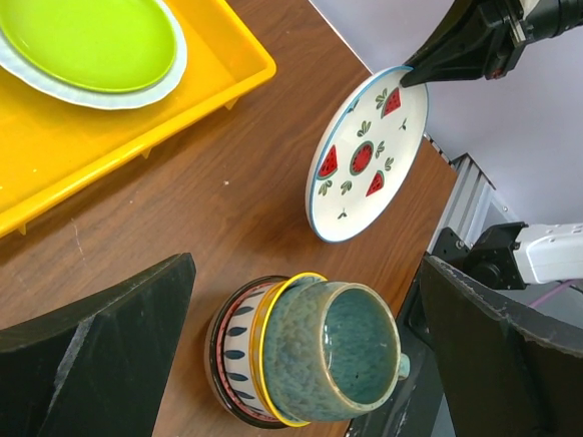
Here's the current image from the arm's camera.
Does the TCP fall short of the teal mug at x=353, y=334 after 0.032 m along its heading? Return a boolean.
True
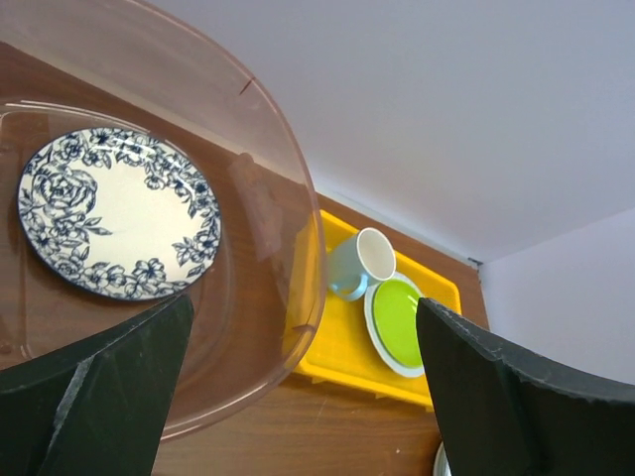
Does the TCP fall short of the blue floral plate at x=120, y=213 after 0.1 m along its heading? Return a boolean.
True
